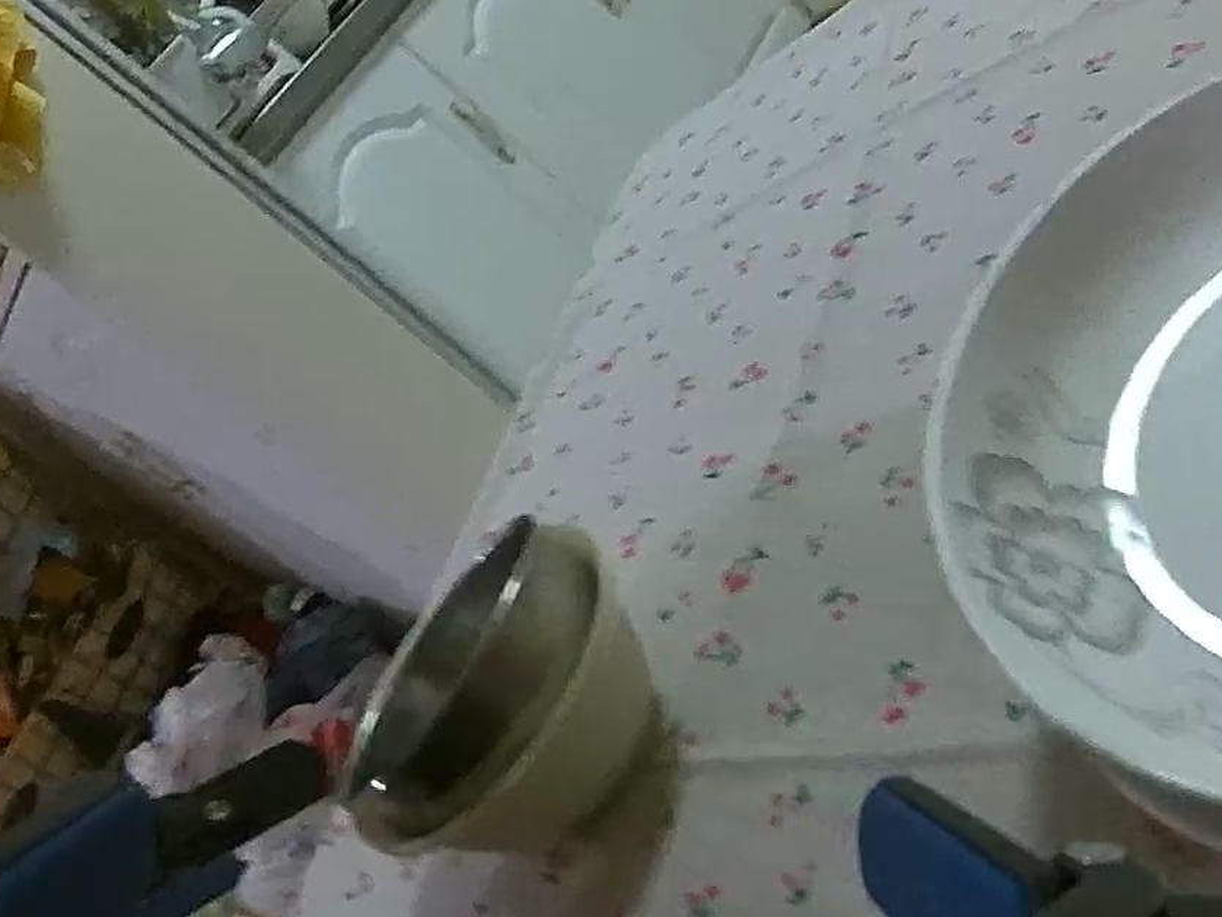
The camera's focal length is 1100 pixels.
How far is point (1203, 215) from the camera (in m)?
0.19
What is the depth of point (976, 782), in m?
0.20
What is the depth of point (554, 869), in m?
0.29
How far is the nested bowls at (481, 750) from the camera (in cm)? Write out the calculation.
True size ≈ 8.6 cm
Edge pixels: (386, 852), (621, 602)
Size in the image = √((621 − 386)² + (852 − 602)²) = 343 px
Depth = focal length × true size ÷ size in the image = 1100 × 8.6 ÷ 343 = 27.6 cm
